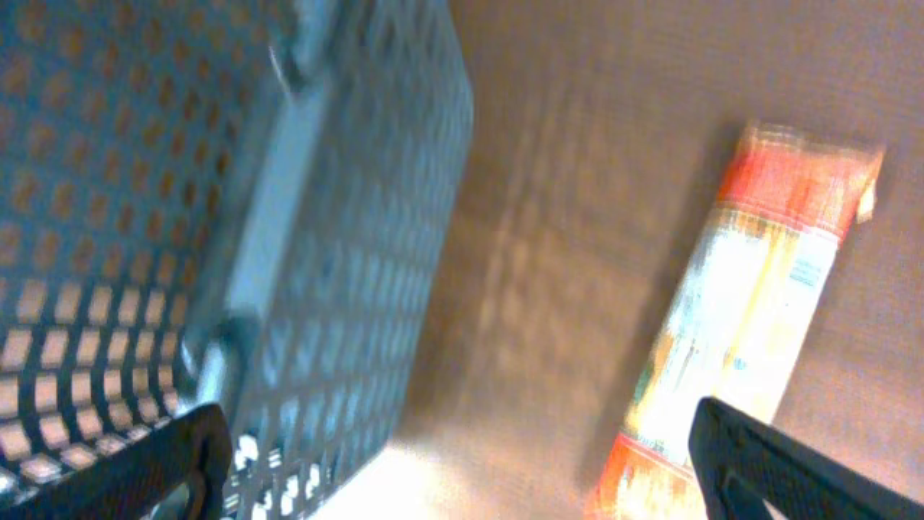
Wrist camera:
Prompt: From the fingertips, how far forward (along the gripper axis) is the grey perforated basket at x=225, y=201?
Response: 0.361 m in the pointing direction.

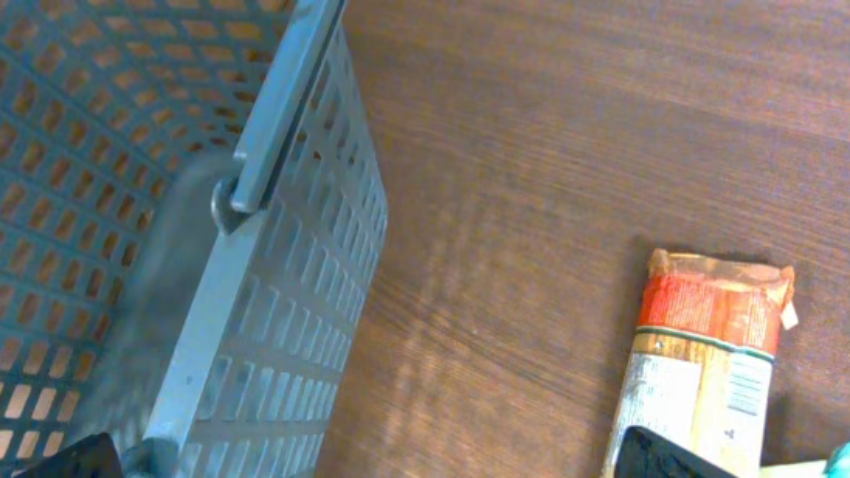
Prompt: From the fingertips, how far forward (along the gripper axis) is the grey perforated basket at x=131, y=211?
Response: 0.360 m in the pointing direction.

